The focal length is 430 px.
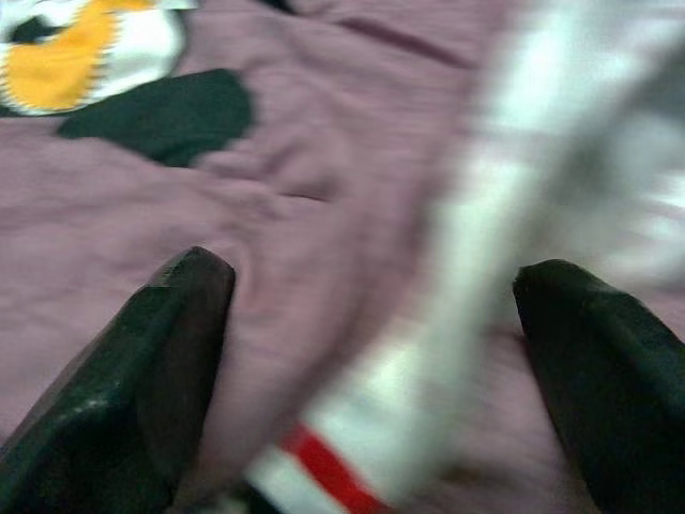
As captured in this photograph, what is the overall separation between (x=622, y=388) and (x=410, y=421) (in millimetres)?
34

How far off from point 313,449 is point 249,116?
158mm

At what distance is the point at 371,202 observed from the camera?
0.493 ft

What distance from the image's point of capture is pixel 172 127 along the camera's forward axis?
19.5cm

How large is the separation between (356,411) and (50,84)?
0.801ft

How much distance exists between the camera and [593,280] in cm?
8.2

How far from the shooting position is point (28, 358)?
0.294 feet

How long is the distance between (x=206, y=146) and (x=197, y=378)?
0.430 feet

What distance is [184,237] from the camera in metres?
0.123

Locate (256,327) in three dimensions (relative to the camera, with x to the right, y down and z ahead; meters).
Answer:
(-0.017, 0.015, 0.086)

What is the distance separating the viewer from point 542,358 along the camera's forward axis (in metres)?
0.089

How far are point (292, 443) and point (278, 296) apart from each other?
3.0 centimetres

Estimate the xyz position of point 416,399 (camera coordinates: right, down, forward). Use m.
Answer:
(0.014, 0.027, 0.080)

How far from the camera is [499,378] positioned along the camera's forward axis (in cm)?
8.9

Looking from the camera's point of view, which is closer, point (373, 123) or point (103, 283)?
point (103, 283)

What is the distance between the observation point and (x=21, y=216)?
12.9 centimetres

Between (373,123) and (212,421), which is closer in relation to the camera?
(212,421)

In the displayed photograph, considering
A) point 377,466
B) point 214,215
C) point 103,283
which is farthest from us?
point 214,215

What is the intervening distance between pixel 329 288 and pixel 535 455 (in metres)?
0.051

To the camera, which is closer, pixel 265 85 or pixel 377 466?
pixel 377 466

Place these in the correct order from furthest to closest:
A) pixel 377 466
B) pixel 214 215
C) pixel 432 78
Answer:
1. pixel 432 78
2. pixel 214 215
3. pixel 377 466

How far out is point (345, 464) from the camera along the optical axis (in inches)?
3.02

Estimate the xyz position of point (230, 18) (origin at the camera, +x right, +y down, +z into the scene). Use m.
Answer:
(-0.061, -0.128, 0.239)
